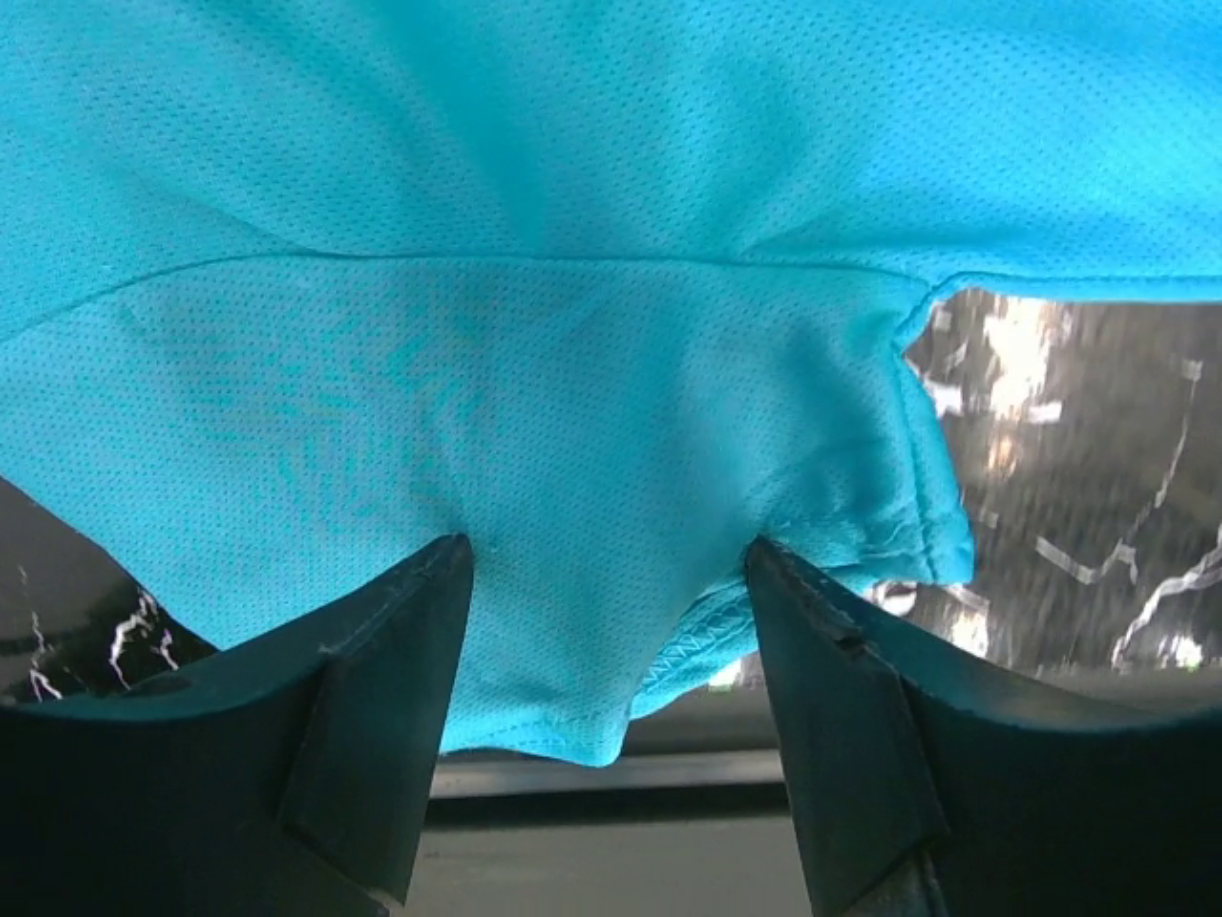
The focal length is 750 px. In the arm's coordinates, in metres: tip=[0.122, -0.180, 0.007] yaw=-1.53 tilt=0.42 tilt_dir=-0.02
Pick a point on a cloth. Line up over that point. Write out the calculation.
Cloth: at (566, 281)
Spot straight below the gripper: (604, 562)
Error right in the image ≈ -0.007 m
Error up in the image ≈ 0.055 m
Image right, in the arm's axes = (cos(yaw), sin(yaw)) = (cos(-1.53), sin(-1.53)) = (0.041, -0.999)
Image up, in the arm's axes = (-sin(yaw), cos(yaw)) = (0.999, 0.041)
Move = error right × image right + error up × image up = -0.007 × (0.041, -0.999) + 0.055 × (0.999, 0.041) = (0.055, 0.009) m
Goal = tip + move = (0.122, -0.180) + (0.055, 0.009) = (0.177, -0.171) m
Distance to move = √(0.055² + 0.009²) = 0.056 m
Lined up to begin with (within 0.02 m)? 0.056 ≥ 0.02, so no
